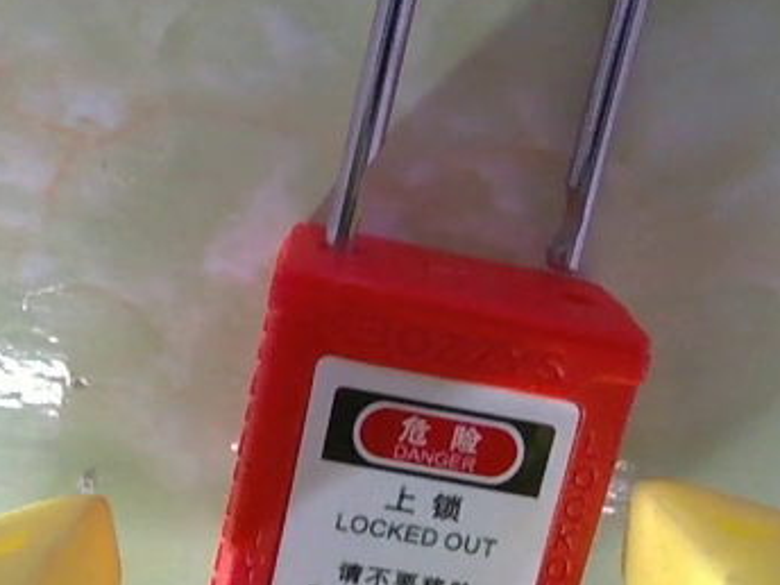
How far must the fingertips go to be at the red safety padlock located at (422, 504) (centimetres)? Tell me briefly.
From the fingertips, the distance to the red safety padlock located at (422, 504) comes to 0.7cm.
